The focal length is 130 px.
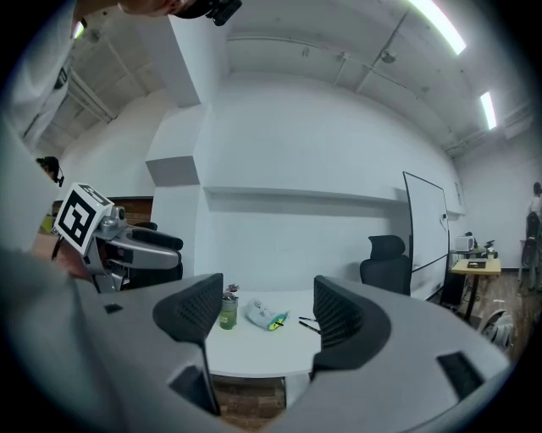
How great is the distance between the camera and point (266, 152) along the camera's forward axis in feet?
2.889

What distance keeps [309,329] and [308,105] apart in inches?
66.82

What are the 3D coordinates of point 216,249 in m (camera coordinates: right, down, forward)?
(-0.414, 0.269, 0.900)

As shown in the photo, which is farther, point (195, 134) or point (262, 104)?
point (262, 104)

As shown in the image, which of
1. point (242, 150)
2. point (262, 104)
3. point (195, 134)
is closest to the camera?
point (195, 134)

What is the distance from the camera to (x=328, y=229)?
1.002 meters

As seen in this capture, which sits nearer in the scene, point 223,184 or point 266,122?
point 223,184

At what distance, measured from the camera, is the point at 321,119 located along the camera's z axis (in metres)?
1.000

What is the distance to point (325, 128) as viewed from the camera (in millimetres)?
985

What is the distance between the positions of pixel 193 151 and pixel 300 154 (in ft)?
2.401

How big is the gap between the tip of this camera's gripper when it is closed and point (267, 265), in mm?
879

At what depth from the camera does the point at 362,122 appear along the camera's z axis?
106.9cm

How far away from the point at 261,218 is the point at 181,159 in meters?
0.674

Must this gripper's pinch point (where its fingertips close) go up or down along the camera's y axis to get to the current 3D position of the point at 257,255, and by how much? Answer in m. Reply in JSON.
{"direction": "down", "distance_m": 0.264}

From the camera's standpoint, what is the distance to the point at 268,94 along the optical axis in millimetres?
1001

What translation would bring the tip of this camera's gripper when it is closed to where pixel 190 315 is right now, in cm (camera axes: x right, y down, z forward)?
(-3.6, 0.1, -5.6)

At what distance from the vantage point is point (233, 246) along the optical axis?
91.7 cm

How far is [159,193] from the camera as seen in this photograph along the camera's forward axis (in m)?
0.739

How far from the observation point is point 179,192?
2.470 ft

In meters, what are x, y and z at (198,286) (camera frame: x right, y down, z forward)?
(-0.044, 0.045, 0.066)

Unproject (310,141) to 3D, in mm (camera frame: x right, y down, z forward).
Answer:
(316, -584, 937)

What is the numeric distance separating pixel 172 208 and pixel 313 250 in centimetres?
107.7

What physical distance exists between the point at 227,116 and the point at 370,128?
1513 mm

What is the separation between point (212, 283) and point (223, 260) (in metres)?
0.928

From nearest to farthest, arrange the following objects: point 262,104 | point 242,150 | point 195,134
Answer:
point 195,134
point 242,150
point 262,104

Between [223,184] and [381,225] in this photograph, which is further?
[381,225]

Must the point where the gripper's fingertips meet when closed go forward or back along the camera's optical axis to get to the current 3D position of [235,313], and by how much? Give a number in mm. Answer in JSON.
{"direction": "forward", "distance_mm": 327}
